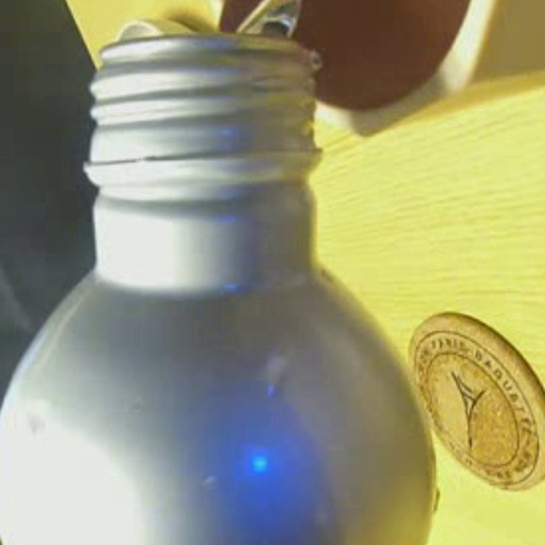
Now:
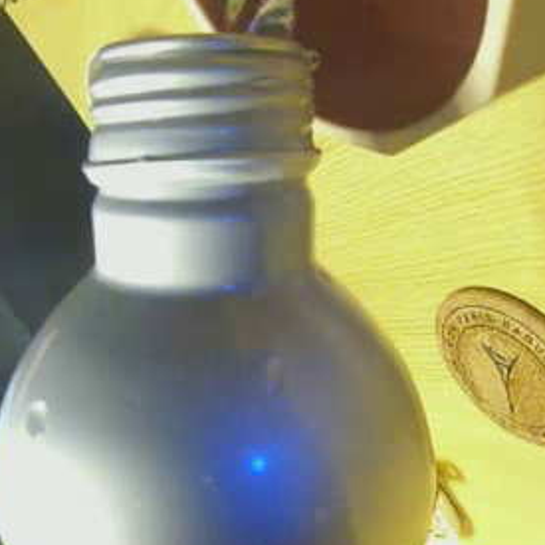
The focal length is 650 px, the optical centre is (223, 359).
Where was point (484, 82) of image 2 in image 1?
[464, 62]
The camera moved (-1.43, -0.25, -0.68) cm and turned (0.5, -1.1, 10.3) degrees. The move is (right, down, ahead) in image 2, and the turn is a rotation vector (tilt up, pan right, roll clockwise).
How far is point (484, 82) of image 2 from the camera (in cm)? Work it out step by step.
Match in image 1: (464, 62)
Lens distortion: too large to triangulate
Depth: about 9.9 cm
